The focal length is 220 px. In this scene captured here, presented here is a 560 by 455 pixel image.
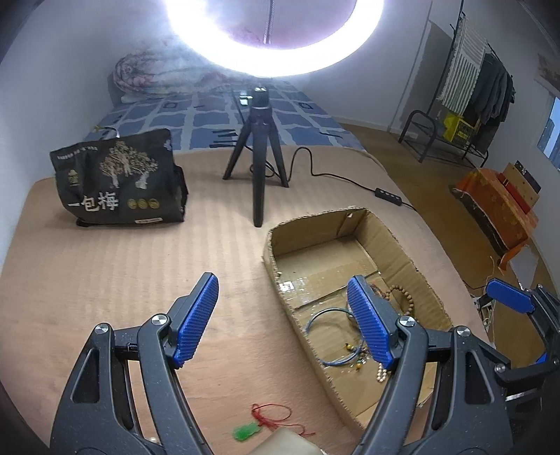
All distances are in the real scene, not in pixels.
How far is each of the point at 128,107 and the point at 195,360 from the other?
102.0cm

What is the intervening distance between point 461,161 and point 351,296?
298.2 centimetres

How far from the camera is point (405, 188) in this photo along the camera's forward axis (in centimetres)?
116.5

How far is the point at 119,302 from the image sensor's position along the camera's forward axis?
20.7 centimetres

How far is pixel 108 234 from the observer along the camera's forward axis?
0.269 meters

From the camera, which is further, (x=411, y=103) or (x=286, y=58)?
(x=411, y=103)

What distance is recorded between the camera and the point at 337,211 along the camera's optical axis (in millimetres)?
287

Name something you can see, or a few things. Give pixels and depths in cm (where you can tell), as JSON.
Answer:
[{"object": "box", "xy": [385, 251], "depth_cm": 28.7}, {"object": "bed", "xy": [244, 119]}, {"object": "bangle", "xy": [326, 315]}, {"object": "clothes rack", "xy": [466, 105]}, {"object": "red cord", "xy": [269, 422]}, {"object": "dark snack bag", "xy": [118, 179], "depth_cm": 24.3}]

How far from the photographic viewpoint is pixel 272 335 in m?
0.224

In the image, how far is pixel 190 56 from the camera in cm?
67.9

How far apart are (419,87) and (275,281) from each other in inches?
91.79

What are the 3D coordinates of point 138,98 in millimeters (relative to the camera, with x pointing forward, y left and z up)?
(718, 666, 572)

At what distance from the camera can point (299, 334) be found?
0.198 m

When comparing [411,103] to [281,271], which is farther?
[411,103]

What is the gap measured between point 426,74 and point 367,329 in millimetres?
2414

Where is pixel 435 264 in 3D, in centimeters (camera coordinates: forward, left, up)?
(33.6, -30.0, -8.5)

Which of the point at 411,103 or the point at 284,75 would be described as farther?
the point at 411,103

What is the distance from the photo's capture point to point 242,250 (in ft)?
0.988
